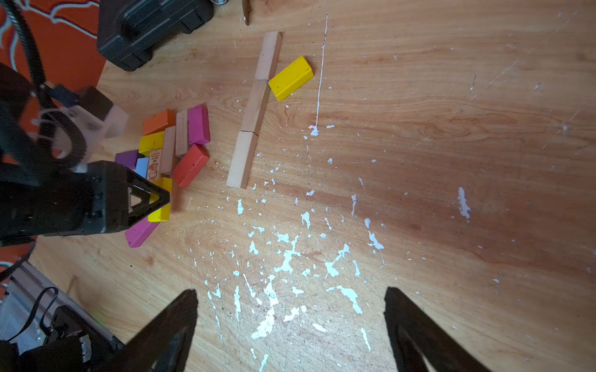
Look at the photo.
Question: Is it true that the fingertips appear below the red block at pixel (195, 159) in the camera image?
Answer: Yes

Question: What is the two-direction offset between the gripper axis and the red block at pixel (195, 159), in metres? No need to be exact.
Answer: 0.15 m left, 0.03 m down

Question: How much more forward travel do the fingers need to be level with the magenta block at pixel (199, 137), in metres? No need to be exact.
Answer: 0.26 m

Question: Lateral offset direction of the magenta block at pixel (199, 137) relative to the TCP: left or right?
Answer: Left

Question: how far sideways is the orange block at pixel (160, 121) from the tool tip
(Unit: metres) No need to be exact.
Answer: 0.24 m left

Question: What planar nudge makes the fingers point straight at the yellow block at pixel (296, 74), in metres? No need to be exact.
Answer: 0.00 m right, 0.08 m up

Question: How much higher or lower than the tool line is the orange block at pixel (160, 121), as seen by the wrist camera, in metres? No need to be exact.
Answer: 0.01 m up

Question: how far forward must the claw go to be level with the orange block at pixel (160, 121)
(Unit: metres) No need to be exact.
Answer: 0.31 m

